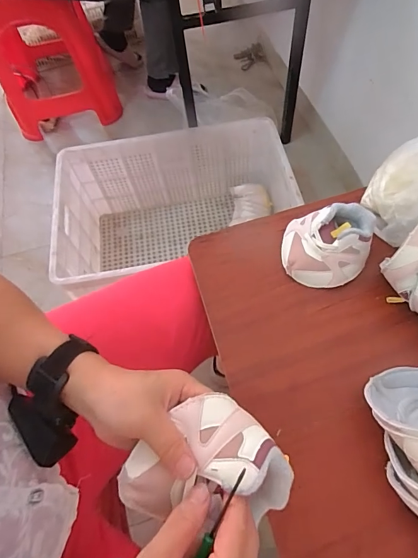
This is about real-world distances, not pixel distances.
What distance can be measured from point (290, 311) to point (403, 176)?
9.76 inches

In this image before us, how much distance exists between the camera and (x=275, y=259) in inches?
21.23

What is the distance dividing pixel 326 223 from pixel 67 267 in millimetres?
650

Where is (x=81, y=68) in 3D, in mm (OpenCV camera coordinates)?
(-455, -766, 1291)

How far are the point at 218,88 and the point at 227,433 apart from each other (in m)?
1.589

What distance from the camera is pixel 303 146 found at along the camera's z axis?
1.311 meters

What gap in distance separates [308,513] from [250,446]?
0.175 m

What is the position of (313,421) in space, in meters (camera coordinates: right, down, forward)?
(0.124, 0.162, 0.451)

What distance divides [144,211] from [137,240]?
4.18 inches

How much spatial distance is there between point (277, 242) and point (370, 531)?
0.352 m

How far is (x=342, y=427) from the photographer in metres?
0.442

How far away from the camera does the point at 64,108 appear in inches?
53.45

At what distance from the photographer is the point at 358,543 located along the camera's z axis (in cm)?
39.9

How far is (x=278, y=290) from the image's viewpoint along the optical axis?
1.708 feet

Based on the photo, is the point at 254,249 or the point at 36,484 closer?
the point at 36,484

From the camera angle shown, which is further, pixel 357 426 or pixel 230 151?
pixel 230 151

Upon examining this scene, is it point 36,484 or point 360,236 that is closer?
point 36,484

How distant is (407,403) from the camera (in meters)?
0.427

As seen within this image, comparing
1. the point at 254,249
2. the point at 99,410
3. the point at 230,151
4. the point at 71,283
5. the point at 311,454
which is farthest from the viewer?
the point at 230,151

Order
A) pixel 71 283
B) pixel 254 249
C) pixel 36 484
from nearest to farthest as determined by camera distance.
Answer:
pixel 36 484, pixel 254 249, pixel 71 283

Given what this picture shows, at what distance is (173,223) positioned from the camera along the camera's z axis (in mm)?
1217

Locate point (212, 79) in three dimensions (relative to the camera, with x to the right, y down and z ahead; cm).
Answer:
(1.9, -90.0, 157.5)

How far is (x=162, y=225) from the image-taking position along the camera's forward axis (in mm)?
1216
